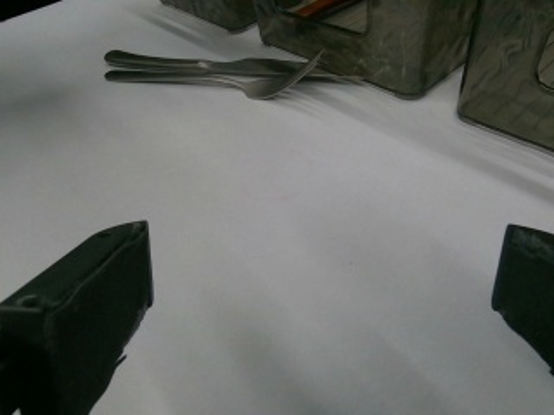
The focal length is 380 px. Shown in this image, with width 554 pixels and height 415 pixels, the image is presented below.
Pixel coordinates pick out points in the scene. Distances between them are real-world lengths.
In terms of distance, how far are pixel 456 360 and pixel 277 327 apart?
0.202 feet

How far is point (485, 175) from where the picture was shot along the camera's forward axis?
6.76 inches

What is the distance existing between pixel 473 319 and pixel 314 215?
77 millimetres

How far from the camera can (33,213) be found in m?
0.210

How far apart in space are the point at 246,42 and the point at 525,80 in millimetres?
211

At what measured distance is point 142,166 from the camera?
0.221 m

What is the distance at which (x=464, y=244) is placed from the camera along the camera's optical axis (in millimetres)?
150

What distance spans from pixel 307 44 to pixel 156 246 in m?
0.173

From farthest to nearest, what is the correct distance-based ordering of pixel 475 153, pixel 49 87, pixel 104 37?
1. pixel 104 37
2. pixel 49 87
3. pixel 475 153

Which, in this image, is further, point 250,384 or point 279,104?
point 279,104

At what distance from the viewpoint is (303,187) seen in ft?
0.614

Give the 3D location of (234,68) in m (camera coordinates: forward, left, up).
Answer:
(0.275, 0.031, 0.102)

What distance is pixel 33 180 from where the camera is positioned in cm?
23.1

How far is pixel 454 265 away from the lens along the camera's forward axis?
0.144 metres

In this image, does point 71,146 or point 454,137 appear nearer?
point 454,137

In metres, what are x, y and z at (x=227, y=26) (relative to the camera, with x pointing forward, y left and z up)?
(0.329, 0.043, 0.158)

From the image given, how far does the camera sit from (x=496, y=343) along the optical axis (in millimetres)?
123
